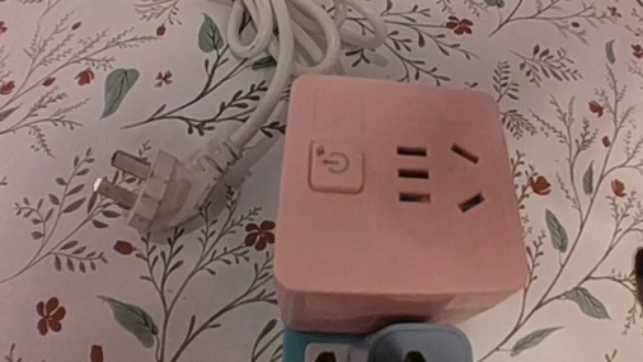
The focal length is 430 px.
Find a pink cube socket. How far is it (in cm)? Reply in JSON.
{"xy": [399, 227], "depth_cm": 9.6}
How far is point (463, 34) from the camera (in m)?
0.264
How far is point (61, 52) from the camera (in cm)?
21.0
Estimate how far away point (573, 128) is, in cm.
24.2
